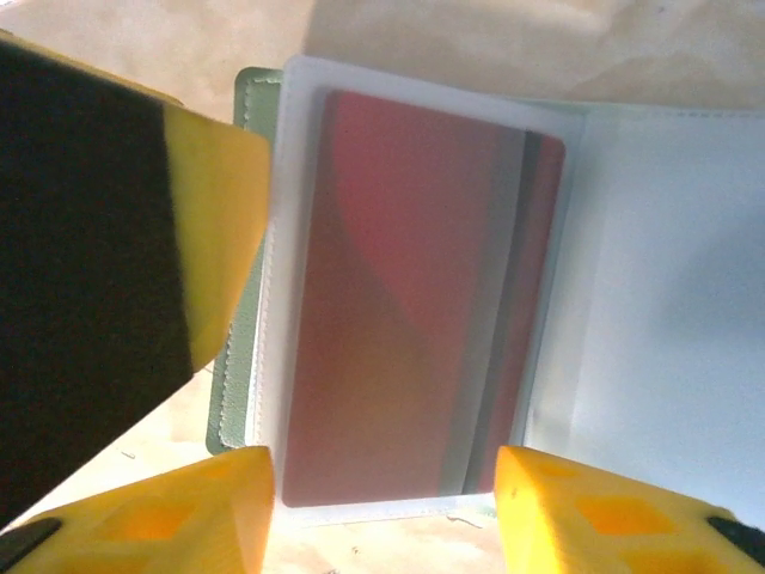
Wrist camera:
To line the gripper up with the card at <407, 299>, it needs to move 0.4 centimetres to the right.
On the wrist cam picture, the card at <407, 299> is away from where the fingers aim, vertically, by 3.1 centimetres up.
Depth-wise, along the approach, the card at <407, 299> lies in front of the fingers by 1.4 centimetres.
